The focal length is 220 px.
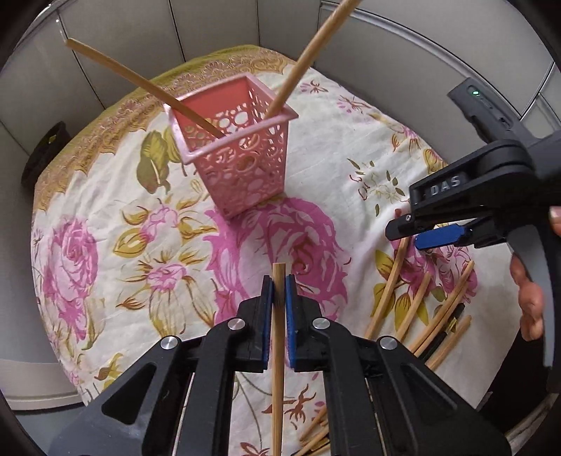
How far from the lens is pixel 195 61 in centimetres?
32.6

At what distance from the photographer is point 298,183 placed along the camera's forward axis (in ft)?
0.732

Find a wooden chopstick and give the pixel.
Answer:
(278,350)

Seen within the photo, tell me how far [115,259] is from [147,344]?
99mm

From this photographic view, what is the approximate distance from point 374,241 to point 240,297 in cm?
13.6

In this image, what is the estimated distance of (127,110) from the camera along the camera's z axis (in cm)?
27.2

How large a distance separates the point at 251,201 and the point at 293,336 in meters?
0.149

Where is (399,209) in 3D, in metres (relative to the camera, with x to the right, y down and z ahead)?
(0.125, -0.022, 0.203)

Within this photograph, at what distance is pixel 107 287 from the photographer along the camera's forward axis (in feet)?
0.573

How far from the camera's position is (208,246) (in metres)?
0.197

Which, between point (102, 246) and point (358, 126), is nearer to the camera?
point (102, 246)

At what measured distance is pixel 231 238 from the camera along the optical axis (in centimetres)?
20.1

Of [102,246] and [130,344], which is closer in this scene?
[130,344]

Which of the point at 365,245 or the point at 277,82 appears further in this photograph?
the point at 277,82

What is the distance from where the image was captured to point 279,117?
0.123 meters

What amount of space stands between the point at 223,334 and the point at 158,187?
21.1 cm

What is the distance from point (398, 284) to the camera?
0.594 feet

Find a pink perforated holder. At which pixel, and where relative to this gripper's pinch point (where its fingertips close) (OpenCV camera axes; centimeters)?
[238,154], offset (-2.8, -8.5, 0.7)

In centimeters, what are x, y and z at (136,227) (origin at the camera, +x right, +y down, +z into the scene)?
(-15.9, -0.3, 20.1)
